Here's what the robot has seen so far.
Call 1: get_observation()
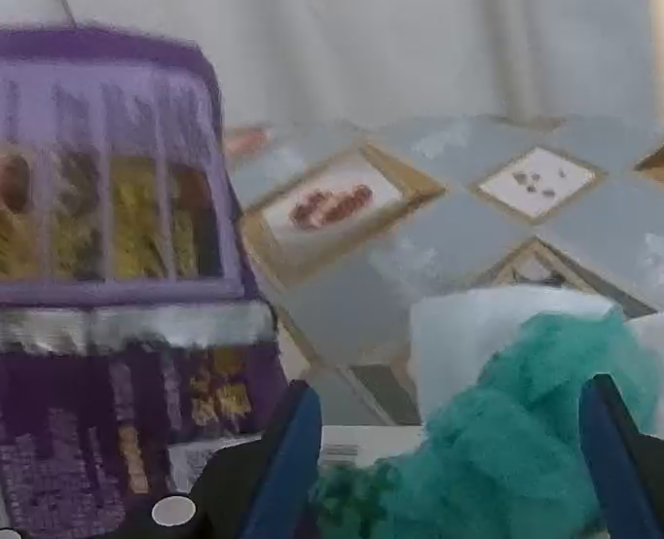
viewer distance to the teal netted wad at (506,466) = 134 mm
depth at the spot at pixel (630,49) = 846 mm
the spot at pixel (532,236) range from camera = 332 mm
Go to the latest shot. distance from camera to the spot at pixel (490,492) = 137 mm
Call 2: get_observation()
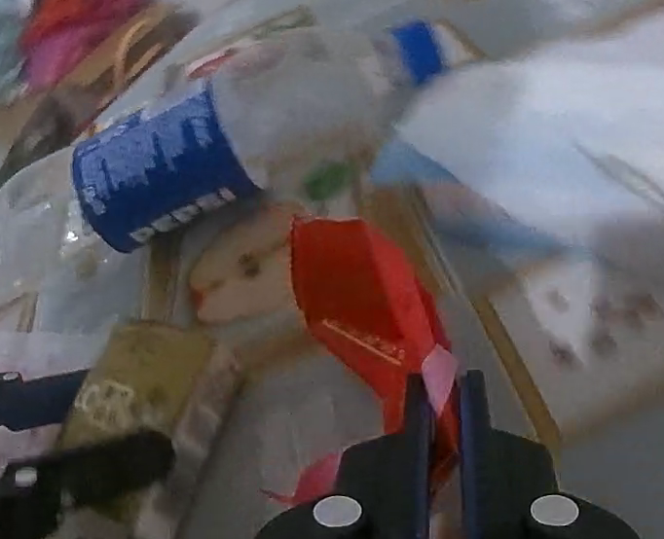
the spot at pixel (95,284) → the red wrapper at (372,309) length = 239 mm
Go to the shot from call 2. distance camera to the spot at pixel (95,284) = 337 mm
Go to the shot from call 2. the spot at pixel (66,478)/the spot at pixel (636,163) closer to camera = the spot at pixel (66,478)
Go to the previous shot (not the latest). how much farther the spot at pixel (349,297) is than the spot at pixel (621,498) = 266 mm
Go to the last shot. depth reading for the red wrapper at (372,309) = 152 mm
